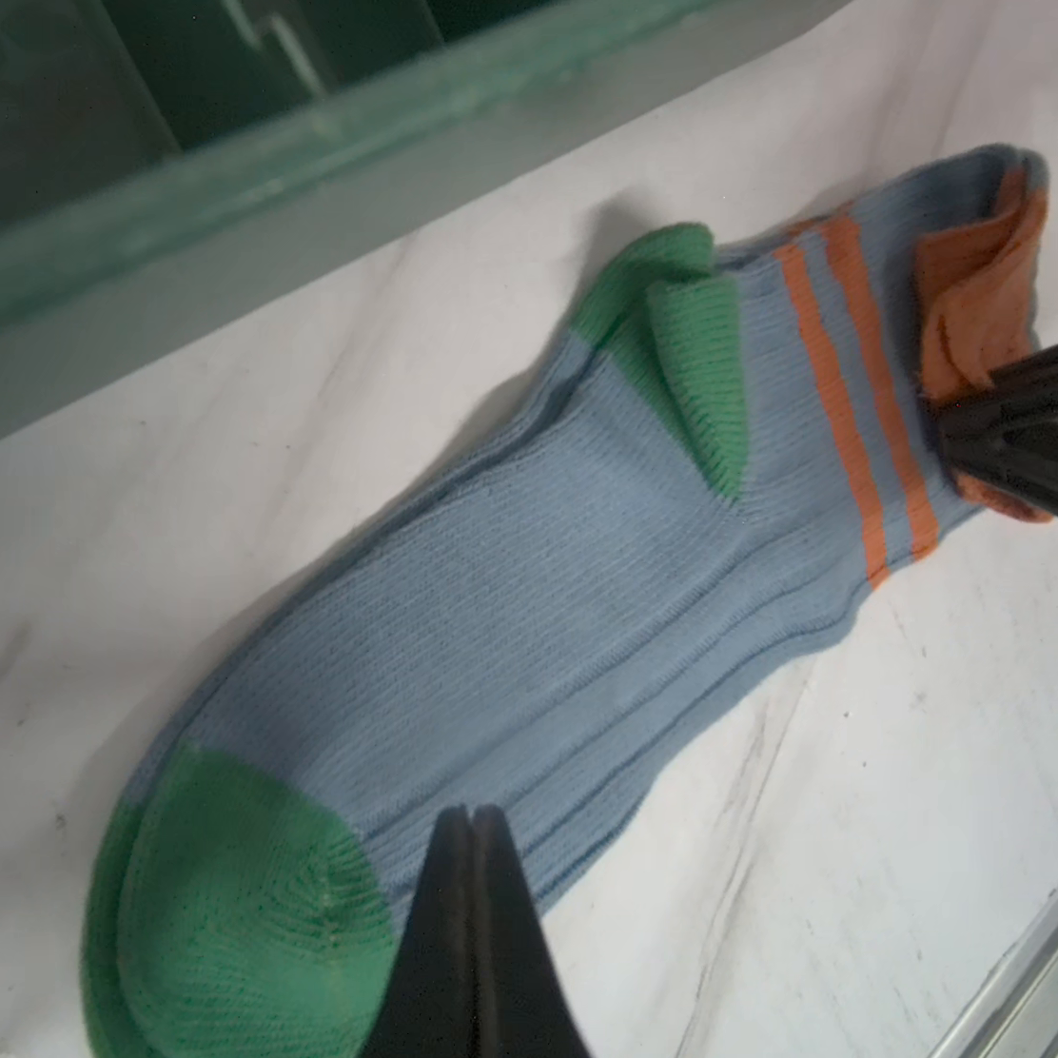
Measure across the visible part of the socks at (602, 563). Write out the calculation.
Physical size ≈ 28.3 cm
Opposite edges: (84, 1021), (1047, 172)
Size in pixels = √((1047 − 84)² + (1021 − 172)²) = 1284 px
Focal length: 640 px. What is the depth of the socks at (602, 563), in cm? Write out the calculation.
Distance from the camera = focal length × physical size / size in pixels = 640 × 28.3 / 1284 = 14.1 cm
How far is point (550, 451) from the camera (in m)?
0.143
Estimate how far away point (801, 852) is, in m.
0.175
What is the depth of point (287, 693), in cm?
12.4
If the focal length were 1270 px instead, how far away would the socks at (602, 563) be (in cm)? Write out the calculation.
Distance from the camera = focal length × physical size / size in pixels = 1270 × 28.3 / 1284 = 28.0 cm
